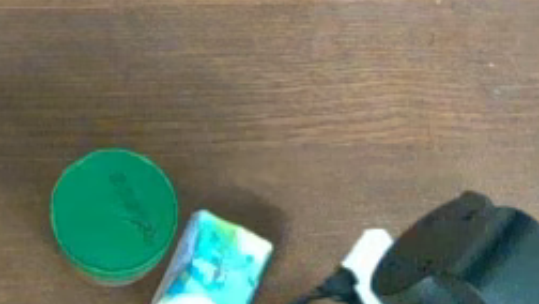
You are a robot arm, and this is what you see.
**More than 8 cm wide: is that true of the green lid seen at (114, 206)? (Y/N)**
N

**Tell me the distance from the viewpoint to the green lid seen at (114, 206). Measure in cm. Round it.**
I'd estimate 36 cm.

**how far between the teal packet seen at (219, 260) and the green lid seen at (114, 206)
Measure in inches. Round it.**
Close to 3 in.

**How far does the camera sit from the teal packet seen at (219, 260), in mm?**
421 mm from the camera.

